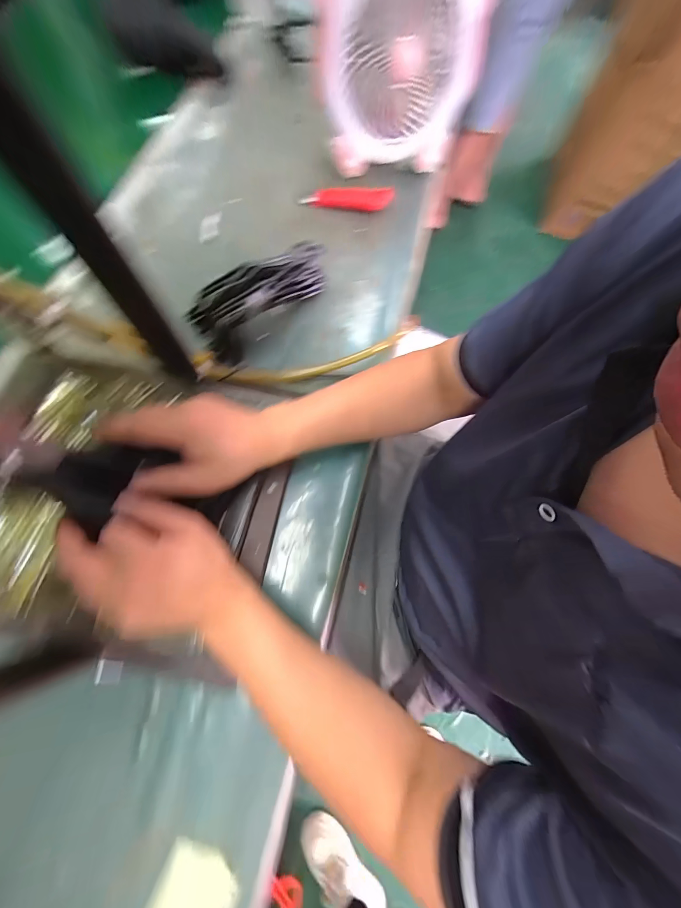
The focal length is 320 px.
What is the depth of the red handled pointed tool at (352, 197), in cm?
55.3
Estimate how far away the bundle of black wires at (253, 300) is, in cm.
46.8
